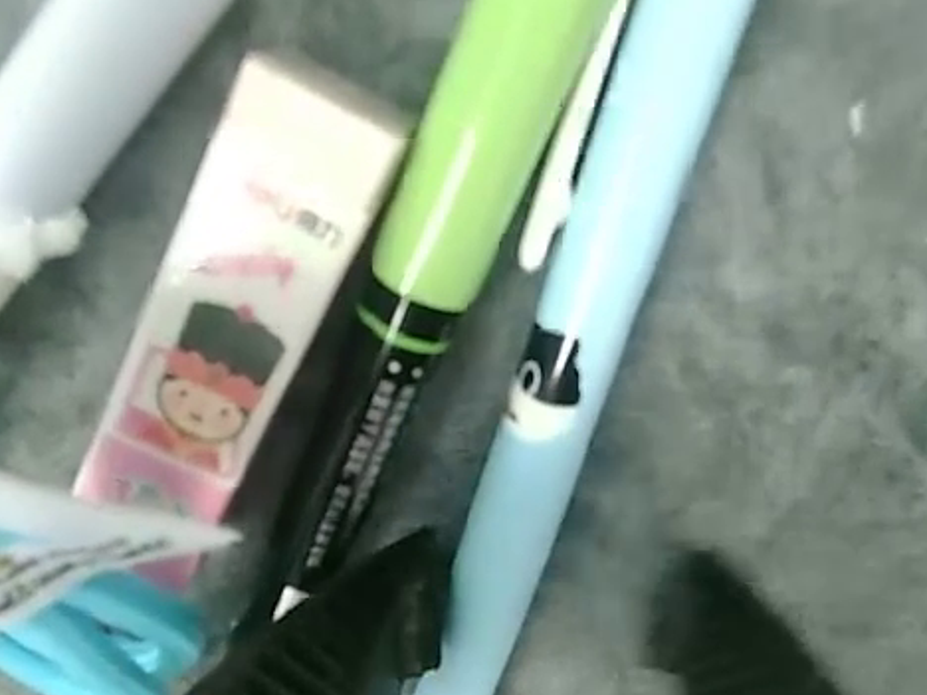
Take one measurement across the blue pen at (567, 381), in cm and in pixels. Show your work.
Actual size ~ 1.1 cm
Edge pixels: (520, 364), (608, 397)
Apparent size = sqrt((608 - 520)**2 + (397 - 364)**2) = 94 px
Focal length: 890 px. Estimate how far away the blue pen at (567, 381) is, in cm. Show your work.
Depth = focal length * actual size / apparent size = 890 * 1.1 / 94 = 10.4 cm
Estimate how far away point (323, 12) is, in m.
0.091
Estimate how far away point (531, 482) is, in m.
0.107
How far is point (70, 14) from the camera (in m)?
0.085
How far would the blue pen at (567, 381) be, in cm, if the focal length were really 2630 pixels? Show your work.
Depth = focal length * actual size / apparent size = 2630 * 1.1 / 94 = 30.8 cm
